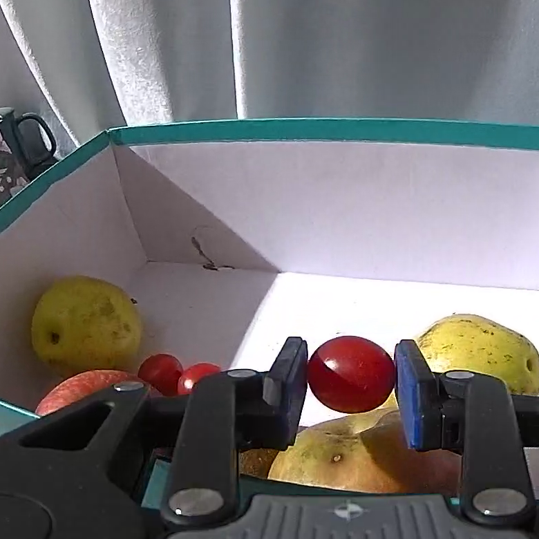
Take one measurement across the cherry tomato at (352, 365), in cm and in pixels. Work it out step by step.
Real size ≈ 2.1 cm
Edges: (343, 413), (358, 336)
Size in the image = sqrt((358 - 343)^2 + (413 - 336)^2) = 78 px
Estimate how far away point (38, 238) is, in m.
0.26
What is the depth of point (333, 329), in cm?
29.4
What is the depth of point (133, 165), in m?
0.32
